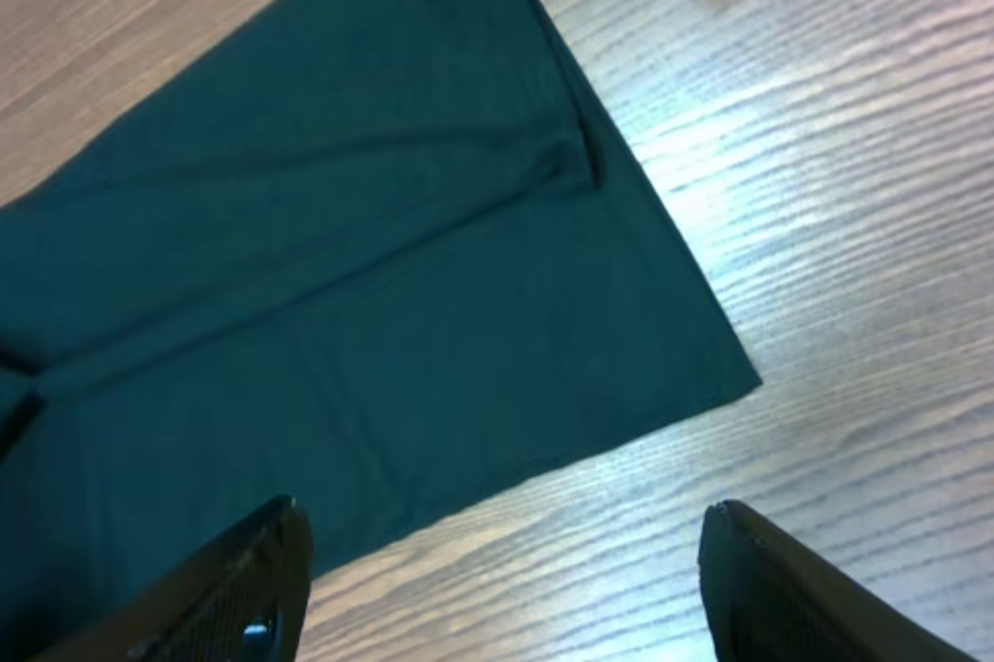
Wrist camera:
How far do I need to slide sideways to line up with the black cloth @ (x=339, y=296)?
Should be 0.097 metres left.
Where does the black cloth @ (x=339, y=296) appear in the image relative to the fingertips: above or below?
In the image, the black cloth @ (x=339, y=296) is above the fingertips.
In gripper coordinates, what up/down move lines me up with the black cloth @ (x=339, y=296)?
Go 0.089 metres down.
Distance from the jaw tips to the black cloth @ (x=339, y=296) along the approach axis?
I'd say 0.274 metres.
